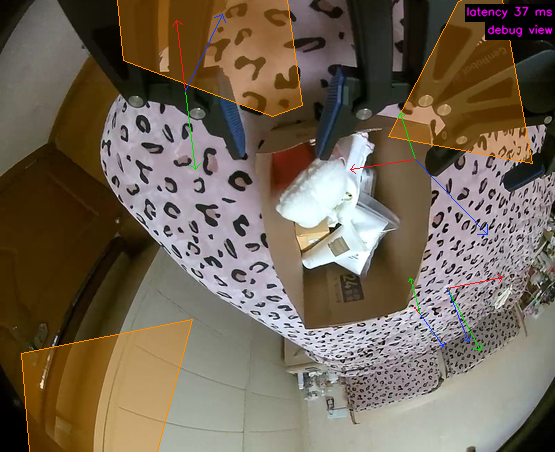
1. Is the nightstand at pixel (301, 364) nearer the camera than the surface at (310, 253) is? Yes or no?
No.
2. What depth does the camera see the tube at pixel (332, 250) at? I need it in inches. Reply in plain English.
By my estimate, the tube at pixel (332, 250) is 11 in from the camera.
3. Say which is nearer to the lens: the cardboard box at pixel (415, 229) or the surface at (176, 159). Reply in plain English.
Measured from the camera, the closer of the cardboard box at pixel (415, 229) and the surface at (176, 159) is the cardboard box at pixel (415, 229).
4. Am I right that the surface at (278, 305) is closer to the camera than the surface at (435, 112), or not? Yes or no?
No.
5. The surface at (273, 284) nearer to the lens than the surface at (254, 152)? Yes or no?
No.
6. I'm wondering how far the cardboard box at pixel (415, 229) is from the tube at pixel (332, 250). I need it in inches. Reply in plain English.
The distance of the tube at pixel (332, 250) from the cardboard box at pixel (415, 229) is about 5 in.
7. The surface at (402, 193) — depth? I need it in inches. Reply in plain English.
Seen from the camera, the surface at (402, 193) lies at a depth of 9 in.
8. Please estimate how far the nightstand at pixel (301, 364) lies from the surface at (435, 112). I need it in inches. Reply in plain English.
As the crow flies, the nightstand at pixel (301, 364) to the surface at (435, 112) is 70 in.
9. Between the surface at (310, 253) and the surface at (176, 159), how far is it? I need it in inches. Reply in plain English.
distance from the surface at (176, 159) to the surface at (310, 253) is roughly 10 in
